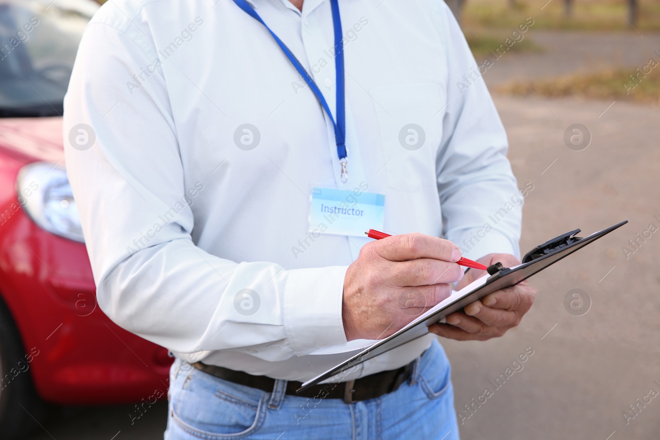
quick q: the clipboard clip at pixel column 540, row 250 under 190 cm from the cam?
yes
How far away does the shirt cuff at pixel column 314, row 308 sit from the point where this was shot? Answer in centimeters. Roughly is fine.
Roughly 95 cm from the viewpoint.
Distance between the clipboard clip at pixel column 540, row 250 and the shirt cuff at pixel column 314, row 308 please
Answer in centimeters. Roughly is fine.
They're about 24 cm apart.
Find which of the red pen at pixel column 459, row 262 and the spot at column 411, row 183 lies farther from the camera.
My answer is the spot at column 411, row 183.
